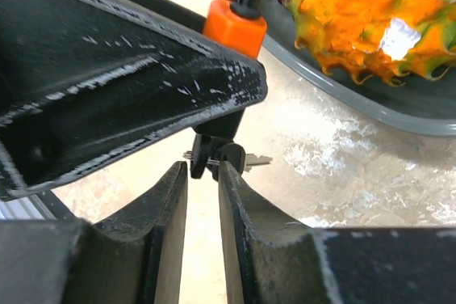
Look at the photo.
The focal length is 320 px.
**What's the along-axis gap between the gripper tips and the yellow dragon fruit @ 370,2? Report lengths in inches. Return JSON.**
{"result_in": 2.6}

**Would you say the fruit tray @ 420,107 is less than 12 inches from the gripper's fingertips? Return JSON.**
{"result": true}

**How far sideways must you move the gripper to be aligned with the yellow dragon fruit @ 370,2? Report lengths in inches. Return JSON. Positive means left.**
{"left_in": -3.3}

